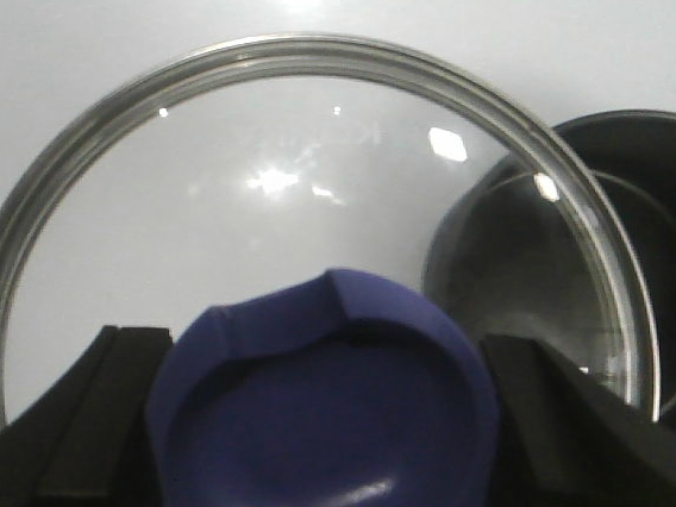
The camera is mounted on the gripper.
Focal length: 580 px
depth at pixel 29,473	7.3 centimeters
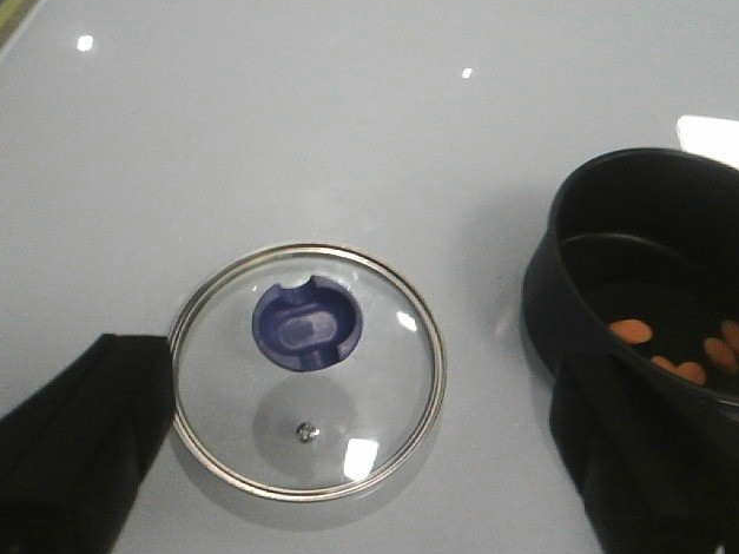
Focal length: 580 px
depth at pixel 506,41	56.4 centimeters
